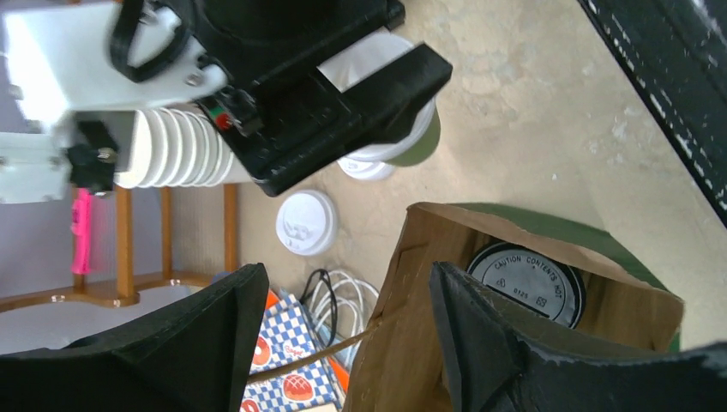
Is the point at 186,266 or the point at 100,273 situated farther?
the point at 186,266

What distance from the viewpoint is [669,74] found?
1.076 feet

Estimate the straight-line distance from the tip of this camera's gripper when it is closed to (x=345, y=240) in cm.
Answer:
35.3

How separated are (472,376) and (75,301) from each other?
63.8cm

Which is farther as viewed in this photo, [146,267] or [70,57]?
[146,267]

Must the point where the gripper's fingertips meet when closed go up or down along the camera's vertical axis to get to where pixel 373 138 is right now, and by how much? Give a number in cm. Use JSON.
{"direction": "up", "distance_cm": 6.3}

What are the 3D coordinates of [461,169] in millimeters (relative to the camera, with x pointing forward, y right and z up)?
(423, 106, 46)

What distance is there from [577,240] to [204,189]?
564 mm

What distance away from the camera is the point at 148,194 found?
25.74 inches

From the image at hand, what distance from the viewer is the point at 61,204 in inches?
21.32

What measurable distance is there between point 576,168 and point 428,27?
0.234 metres

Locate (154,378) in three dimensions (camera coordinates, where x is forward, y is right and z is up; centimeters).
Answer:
(7.2, -4.2, -3.3)

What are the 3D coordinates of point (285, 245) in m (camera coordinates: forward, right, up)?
(0.502, -0.114, -0.048)

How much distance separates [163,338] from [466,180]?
1.254 feet

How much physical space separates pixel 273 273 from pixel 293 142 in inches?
17.67

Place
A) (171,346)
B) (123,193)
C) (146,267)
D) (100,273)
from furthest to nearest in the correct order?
(146,267) > (100,273) > (123,193) > (171,346)

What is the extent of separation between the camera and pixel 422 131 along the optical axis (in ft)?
0.822

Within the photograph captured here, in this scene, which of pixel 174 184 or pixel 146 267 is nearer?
pixel 174 184

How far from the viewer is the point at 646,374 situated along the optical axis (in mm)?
42

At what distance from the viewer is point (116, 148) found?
137mm

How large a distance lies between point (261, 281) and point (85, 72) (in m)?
0.095

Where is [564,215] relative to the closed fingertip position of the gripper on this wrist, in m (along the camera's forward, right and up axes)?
(0.226, 0.207, 0.018)

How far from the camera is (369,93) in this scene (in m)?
0.160

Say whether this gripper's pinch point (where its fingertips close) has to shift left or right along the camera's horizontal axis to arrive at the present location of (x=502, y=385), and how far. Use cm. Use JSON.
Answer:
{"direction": "right", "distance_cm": 3.7}

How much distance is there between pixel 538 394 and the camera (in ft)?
0.209

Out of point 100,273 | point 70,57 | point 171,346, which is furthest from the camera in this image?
point 100,273

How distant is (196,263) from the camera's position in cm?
64.7
